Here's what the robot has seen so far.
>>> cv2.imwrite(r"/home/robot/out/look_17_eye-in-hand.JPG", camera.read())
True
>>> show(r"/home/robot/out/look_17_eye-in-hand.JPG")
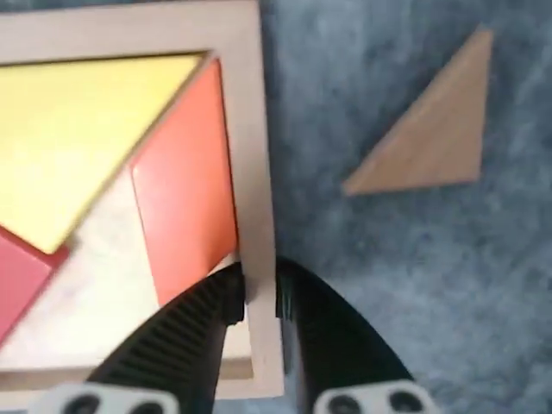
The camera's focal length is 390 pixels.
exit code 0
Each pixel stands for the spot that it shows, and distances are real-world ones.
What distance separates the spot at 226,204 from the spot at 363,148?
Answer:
A string stretched from the spot at 226,204 to the spot at 363,148 would measure 0.038 m.
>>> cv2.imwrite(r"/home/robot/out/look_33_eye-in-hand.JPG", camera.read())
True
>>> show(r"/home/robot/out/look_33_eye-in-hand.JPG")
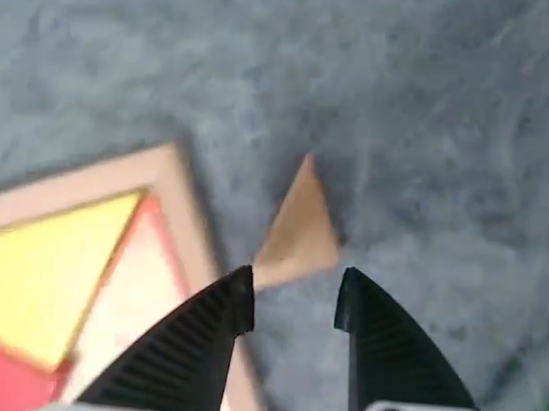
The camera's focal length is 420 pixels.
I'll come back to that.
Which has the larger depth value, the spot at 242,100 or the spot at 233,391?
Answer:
Comparing the spot at 242,100 with the spot at 233,391, the object at greater depth is the spot at 233,391.
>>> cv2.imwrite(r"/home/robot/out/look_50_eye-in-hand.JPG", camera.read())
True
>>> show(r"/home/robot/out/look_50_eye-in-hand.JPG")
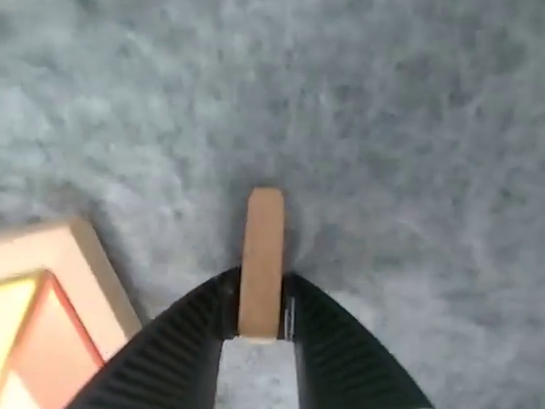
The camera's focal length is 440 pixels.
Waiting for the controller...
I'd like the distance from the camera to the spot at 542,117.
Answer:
The distance between the lens and the spot at 542,117 is 0.098 m.
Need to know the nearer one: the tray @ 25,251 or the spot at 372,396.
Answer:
When the tray @ 25,251 and the spot at 372,396 are compared by distance to the camera, the closer is the spot at 372,396.
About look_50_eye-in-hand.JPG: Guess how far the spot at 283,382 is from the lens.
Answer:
Relative to the camera, the spot at 283,382 sits at a depth of 0.135 m.
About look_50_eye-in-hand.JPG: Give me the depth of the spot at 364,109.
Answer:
The spot at 364,109 sits 0.099 m from the camera.
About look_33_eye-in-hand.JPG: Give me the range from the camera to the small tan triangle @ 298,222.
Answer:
The z-distance from the camera to the small tan triangle @ 298,222 is 0.130 m.
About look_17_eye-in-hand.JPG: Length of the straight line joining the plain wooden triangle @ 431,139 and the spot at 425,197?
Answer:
Going straight from the plain wooden triangle @ 431,139 to the spot at 425,197 covers 0.020 m.
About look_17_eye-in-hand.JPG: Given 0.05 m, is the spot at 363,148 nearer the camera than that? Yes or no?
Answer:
No
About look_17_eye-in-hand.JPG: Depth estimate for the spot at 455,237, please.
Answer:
The distance from the camera to the spot at 455,237 is 0.112 m.
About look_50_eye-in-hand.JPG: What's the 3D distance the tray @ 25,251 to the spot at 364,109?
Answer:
The distance separating the tray @ 25,251 and the spot at 364,109 is roughly 0.088 m.
